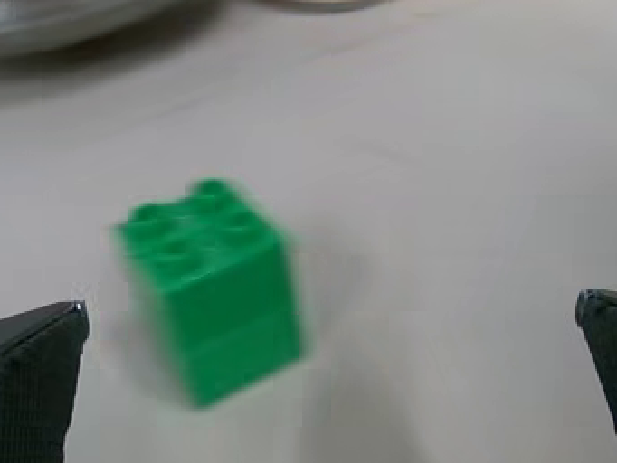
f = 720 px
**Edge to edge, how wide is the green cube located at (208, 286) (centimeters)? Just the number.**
3.2

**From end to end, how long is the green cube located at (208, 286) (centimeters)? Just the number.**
4.8

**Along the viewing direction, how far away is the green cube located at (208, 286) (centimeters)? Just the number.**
15.5

